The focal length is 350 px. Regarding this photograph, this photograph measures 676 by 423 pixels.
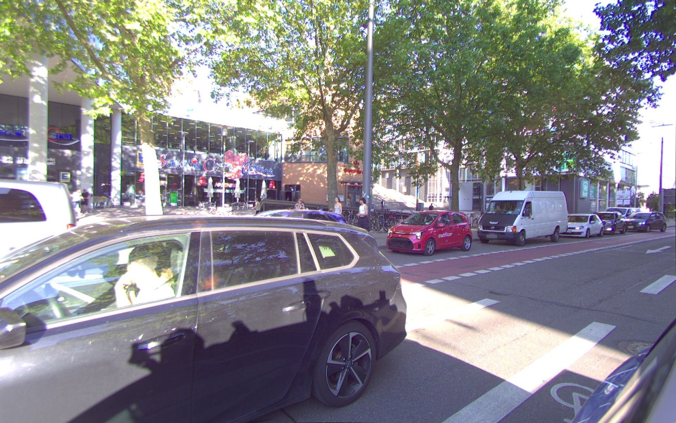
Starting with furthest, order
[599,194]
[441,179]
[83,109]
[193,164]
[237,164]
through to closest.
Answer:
1. [441,179]
2. [599,194]
3. [237,164]
4. [193,164]
5. [83,109]

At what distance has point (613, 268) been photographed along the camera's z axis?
29.6 ft

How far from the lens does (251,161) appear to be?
4396 centimetres

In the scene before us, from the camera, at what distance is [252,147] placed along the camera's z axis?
166ft

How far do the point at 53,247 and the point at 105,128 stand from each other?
39.6 m

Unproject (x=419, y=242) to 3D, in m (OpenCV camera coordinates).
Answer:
(2.81, 1.09, 11.37)

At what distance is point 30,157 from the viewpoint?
1968 cm

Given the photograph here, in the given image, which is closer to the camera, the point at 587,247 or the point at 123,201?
the point at 587,247

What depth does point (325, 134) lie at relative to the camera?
61.5 ft

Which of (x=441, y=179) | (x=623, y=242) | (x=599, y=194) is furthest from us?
(x=441, y=179)

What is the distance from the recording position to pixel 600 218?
22.4 metres

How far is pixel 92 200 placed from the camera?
27364mm

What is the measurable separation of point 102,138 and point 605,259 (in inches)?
1565

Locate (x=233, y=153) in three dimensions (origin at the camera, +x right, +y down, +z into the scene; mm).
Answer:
(-12140, -6351, 42456)

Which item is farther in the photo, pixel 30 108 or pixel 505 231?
pixel 30 108

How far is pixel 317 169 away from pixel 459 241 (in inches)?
1320

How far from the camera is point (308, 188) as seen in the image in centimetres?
4524

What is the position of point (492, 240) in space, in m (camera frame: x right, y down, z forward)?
(7.72, 1.57, 16.95)

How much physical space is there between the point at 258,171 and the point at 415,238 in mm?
35698

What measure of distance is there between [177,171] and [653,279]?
130ft

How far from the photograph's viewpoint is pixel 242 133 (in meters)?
47.7

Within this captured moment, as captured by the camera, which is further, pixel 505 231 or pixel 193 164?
pixel 193 164

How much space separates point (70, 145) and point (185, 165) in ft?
34.0
